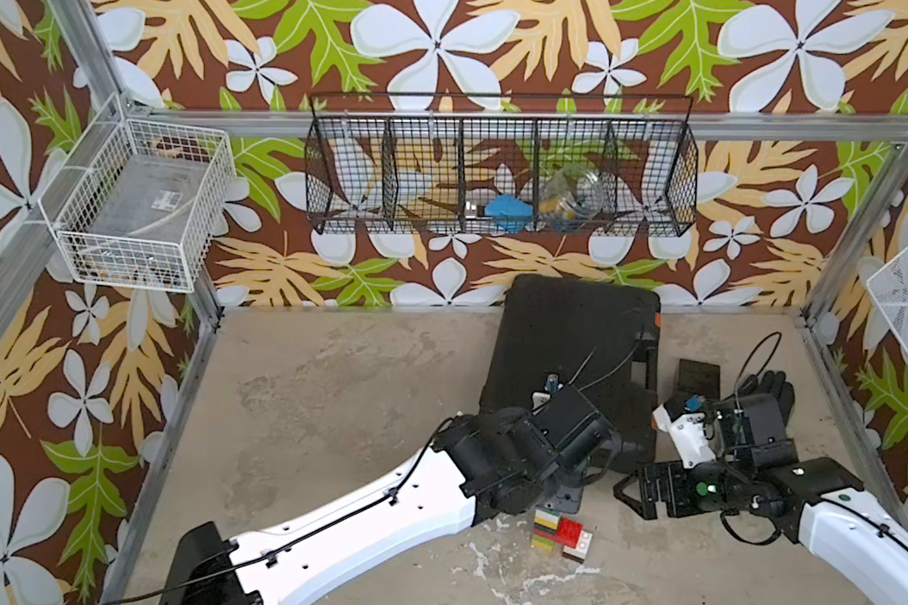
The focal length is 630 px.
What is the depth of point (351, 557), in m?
0.45
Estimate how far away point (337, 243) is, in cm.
115.1
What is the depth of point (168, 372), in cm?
111.0
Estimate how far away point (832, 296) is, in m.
1.22
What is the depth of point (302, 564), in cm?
44.3
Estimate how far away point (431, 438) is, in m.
0.51
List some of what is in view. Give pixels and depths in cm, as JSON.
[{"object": "blue object in basket", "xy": [506, 209], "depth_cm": 95.9}, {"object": "white wire basket", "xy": [132, 201], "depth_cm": 86.9}, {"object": "black wire basket", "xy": [426, 163], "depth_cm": 97.5}]
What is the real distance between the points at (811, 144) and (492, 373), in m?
0.62
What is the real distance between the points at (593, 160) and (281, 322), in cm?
66.8
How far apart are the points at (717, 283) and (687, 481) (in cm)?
60.7
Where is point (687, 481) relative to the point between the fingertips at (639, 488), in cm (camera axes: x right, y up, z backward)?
3.2, 2.6, 10.0
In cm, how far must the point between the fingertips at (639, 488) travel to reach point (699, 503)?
11.5
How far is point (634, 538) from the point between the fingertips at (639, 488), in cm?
13.2
